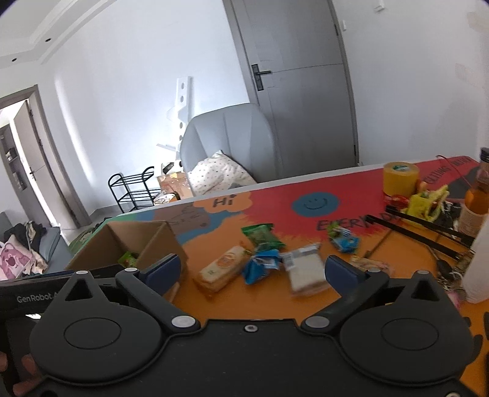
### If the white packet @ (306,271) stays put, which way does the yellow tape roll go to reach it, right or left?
left

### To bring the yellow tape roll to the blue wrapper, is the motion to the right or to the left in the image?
left

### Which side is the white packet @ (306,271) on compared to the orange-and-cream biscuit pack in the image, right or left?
right

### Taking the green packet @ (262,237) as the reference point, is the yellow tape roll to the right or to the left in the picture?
right

